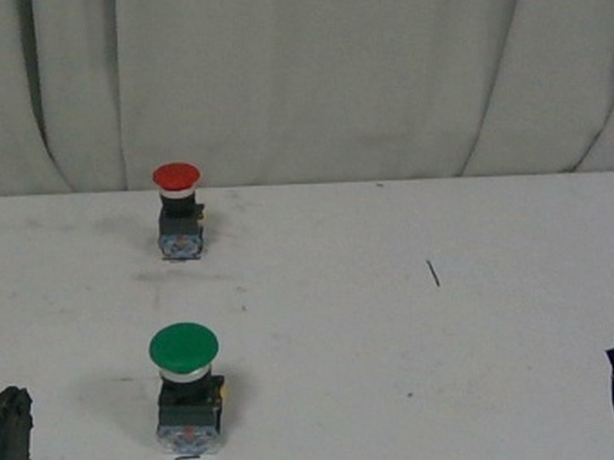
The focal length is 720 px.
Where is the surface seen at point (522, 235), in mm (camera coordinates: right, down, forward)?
(188, 5, 652)

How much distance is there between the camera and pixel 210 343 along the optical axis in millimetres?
395

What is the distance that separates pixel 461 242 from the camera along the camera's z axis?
0.64 meters

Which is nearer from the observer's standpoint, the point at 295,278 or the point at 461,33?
the point at 295,278

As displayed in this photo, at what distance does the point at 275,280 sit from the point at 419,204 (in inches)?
7.32

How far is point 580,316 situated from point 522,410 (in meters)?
0.12

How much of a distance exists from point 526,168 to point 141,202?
15.12 inches

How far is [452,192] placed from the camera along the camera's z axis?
72.0 cm

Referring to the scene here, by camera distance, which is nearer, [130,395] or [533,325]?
[130,395]

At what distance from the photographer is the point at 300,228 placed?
2.146ft

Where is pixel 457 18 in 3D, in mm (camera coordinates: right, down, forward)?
(128, -182, 631)

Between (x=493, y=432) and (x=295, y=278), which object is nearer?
(x=493, y=432)

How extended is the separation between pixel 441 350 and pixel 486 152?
0.28 meters

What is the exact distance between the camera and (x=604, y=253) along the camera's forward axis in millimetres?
632

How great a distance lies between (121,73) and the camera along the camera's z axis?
0.62m

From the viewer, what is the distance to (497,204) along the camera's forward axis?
700mm

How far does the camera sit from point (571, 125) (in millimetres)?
708

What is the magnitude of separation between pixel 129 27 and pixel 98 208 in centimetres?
17.9

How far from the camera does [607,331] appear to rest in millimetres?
539

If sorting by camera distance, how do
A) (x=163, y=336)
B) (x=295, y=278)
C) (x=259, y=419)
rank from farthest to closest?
(x=295, y=278) → (x=259, y=419) → (x=163, y=336)

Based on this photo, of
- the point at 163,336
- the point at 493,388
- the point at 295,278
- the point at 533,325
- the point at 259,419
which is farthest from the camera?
the point at 295,278

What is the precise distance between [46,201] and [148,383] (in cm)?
29.4

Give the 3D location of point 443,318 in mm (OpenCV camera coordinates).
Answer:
(100, 66, 547)
